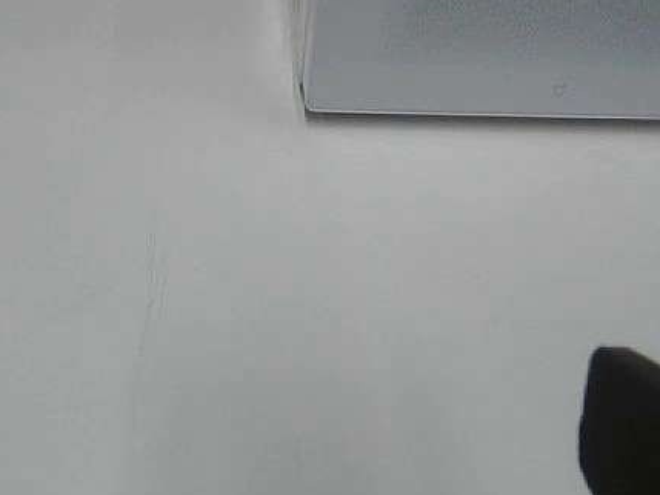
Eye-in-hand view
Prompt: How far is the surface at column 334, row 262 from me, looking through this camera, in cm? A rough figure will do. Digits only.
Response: 46

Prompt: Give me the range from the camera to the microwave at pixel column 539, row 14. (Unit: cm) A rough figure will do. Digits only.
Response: 48

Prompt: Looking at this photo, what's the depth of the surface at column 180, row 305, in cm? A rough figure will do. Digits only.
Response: 43

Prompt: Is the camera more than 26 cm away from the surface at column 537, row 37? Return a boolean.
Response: true

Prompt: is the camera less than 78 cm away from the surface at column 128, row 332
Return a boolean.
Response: true

